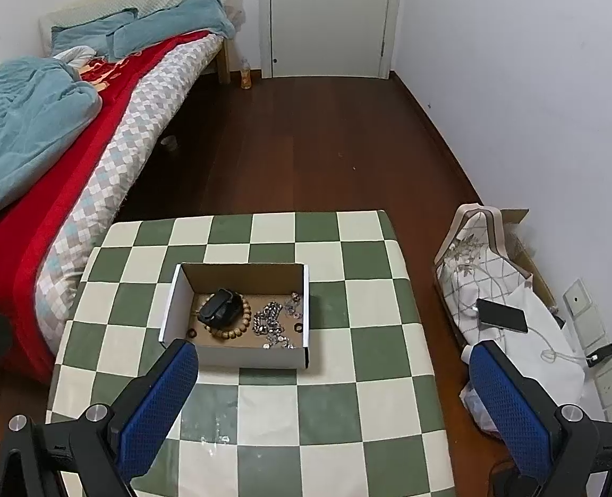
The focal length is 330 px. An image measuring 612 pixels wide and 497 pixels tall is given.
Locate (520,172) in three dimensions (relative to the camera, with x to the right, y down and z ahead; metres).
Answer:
(0.710, -0.255, 0.899)

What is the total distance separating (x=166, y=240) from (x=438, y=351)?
78.6 centimetres

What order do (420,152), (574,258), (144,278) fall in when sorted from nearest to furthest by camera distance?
(144,278), (574,258), (420,152)

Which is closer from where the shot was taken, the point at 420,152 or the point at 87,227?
the point at 87,227

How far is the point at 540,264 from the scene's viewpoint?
2.690 feet

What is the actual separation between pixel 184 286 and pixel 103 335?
169 mm

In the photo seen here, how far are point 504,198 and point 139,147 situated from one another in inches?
47.50

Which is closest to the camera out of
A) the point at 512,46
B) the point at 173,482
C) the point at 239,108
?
the point at 173,482

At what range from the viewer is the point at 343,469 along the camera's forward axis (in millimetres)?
324

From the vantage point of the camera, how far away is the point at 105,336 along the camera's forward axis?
1.419 feet

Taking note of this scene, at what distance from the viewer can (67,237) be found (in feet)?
1.78

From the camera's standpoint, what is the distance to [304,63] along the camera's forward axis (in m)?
2.11

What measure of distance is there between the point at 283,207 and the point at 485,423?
1015 mm

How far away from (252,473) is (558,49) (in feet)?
3.88

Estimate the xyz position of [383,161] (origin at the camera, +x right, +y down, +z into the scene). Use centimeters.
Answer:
(36.2, -41.5, 148.2)

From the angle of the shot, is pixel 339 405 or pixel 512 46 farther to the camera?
pixel 512 46

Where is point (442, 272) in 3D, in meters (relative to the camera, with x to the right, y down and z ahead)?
(0.366, 0.066, 0.828)

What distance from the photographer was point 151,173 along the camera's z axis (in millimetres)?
1435

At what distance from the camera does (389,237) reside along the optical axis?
0.56m

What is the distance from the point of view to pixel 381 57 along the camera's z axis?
81.42 inches

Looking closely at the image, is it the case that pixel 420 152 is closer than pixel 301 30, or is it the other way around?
pixel 420 152

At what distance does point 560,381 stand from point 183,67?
167.3 centimetres

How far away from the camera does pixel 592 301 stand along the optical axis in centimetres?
59.0
